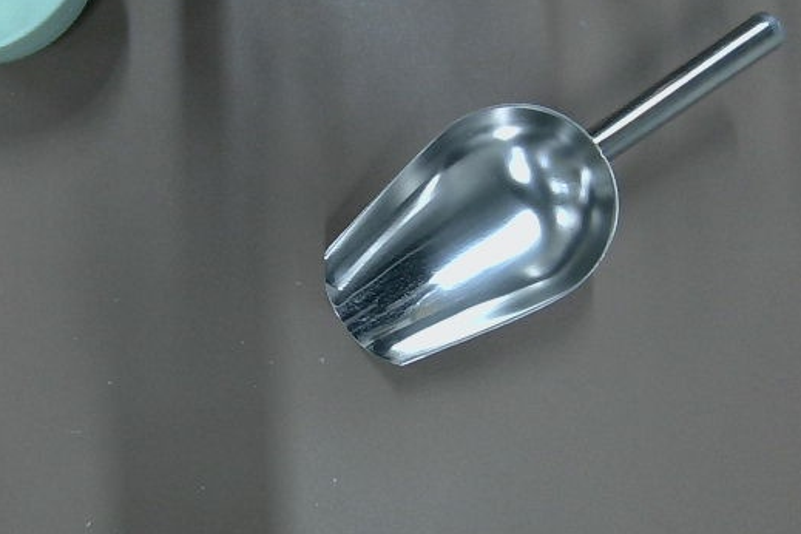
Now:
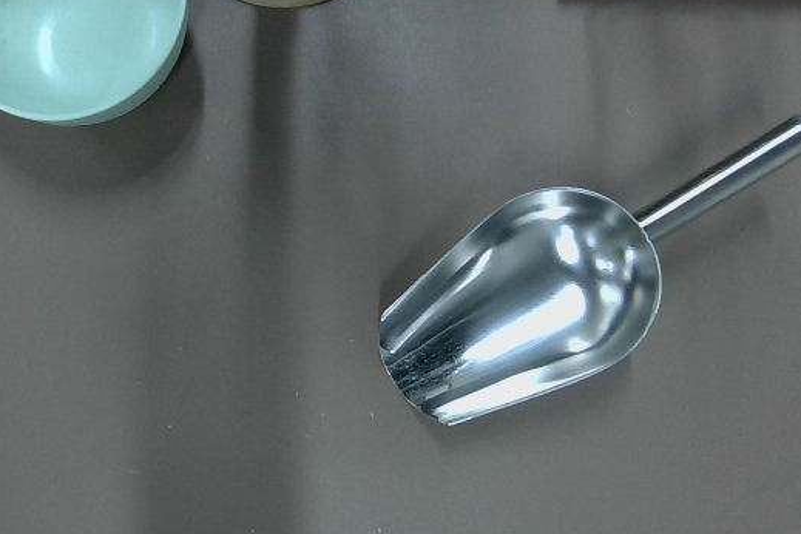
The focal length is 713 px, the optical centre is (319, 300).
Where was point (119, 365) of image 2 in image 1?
[53, 319]
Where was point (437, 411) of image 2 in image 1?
[389, 351]
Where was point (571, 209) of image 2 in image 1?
[522, 128]
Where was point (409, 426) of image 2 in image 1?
[362, 369]
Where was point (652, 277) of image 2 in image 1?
[608, 197]
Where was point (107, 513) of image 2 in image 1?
[49, 475]
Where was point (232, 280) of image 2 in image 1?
[168, 224]
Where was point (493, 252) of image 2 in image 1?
[441, 177]
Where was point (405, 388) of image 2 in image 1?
[354, 329]
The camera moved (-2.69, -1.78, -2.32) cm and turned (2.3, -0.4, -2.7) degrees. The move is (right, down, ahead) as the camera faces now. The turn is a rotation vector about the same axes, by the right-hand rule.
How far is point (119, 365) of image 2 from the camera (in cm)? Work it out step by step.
Same point in image 1: (53, 319)
Lens distortion: small
Without the rotation = (53, 319) rotated by (-2.3, 0.4, 2.7) degrees = (57, 335)
Parallax in x = 57 − 119 = -62 px
Pixels from centre = 57 − 319 = -262 px
Depth = (focal length × move right − pixels from centre × move ahead) ÷ parallax = (713 × (-2.69) − (-262) × (-2.32)) ÷ (-62) = (-1917.97 − 607.84) ÷ (-62) = -2525.81 ÷ (-62) = 40.7 cm
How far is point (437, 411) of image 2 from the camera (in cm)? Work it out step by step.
Same point in image 1: (389, 351)
Lens distortion: small
Without the rotation = (389, 351) rotated by (-2.3, 0.4, 2.7) degrees = (391, 383)
Parallax in x = 391 − 437 = -46 px
Pixels from centre = 391 − 319 = 72 px
Depth = (focal length × move right − pixels from centre × move ahead) ÷ parallax = (713 × (-2.69) − 72 × (-2.32)) ÷ (-46) = (-1917.97 − (-167.04)) ÷ (-46) = -1750.93 ÷ (-46) = 38.1 cm
